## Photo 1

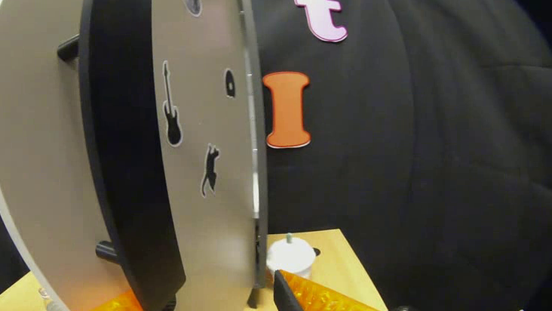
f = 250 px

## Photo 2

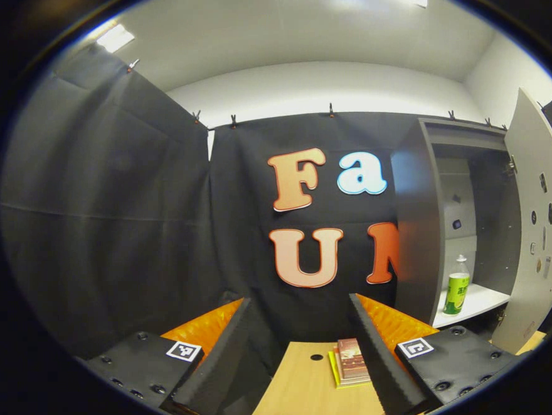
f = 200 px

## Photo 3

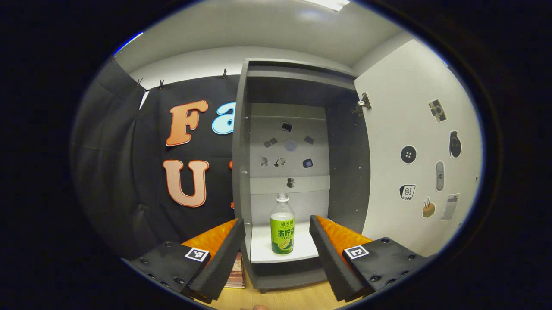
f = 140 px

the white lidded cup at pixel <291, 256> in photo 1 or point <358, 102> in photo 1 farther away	point <358, 102> in photo 1
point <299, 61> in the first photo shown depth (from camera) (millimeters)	884
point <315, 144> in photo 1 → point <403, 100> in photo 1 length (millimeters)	490
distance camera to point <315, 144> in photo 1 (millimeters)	959
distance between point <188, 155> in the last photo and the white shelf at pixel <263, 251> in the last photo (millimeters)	667
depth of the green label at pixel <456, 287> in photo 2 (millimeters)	327
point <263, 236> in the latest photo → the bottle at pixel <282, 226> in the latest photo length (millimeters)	184
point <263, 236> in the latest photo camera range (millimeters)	403
